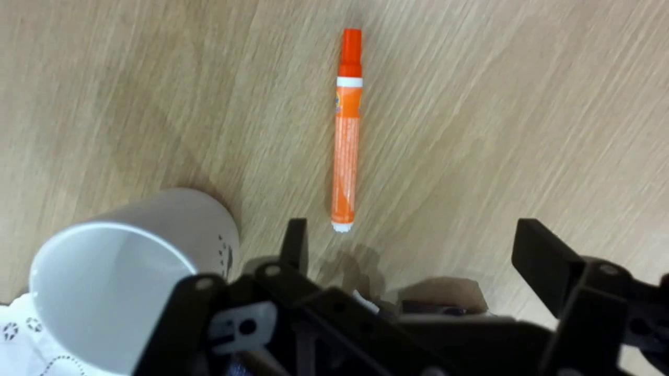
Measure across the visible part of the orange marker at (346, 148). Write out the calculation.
Physical size ≈ 13.3 cm
Opposite edges: (343, 232), (351, 29)
Size in the image = √((351 − 343)² + (232 − 29)²) = 203 px
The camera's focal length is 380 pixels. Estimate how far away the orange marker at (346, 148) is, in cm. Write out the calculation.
Depth = focal length × physical size / size in the image = 380 × 13.3 / 203 = 24.9 cm
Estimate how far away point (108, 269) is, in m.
0.242
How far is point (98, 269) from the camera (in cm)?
23.3
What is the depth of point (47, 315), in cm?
20.1
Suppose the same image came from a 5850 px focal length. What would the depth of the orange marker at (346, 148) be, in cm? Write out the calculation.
Depth = focal length × physical size / size in the image = 5850 × 13.3 / 203 = 383.3 cm
